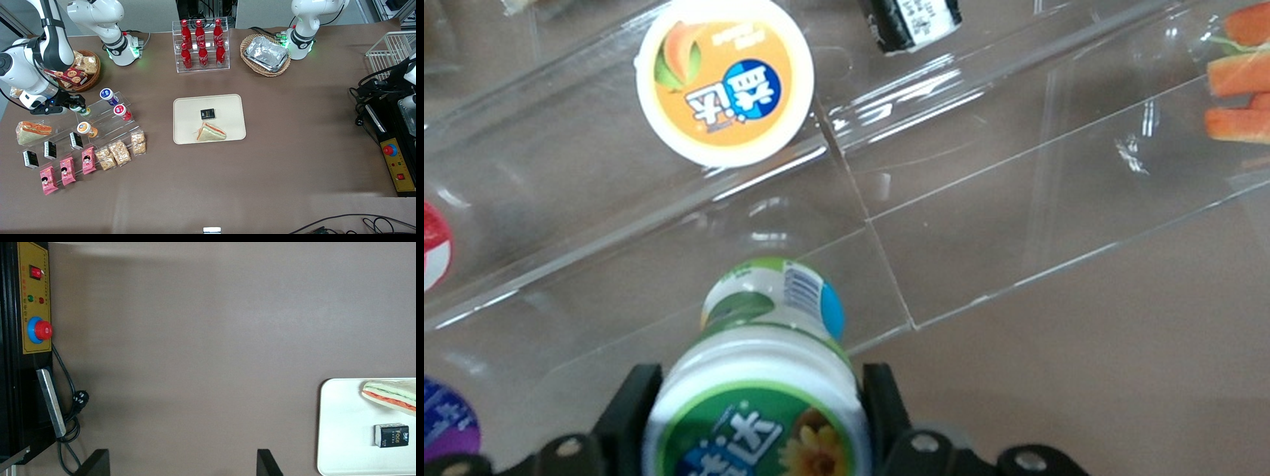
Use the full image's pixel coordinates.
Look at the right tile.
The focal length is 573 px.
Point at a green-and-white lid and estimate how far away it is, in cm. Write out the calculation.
Pixel: (758, 443)
Opposite edges: (647, 435), (865, 434)
Span in pixels = sqrt((865 - 647)^2 + (435 - 434)^2) = 218 px
Real span ≈ 4.9 cm
Distance from the camera = focal length * real span / span in pixels = 573 * 4.9 / 218 = 12.9 cm
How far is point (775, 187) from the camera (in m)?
0.352
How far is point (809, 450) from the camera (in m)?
0.128
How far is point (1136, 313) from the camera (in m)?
0.369
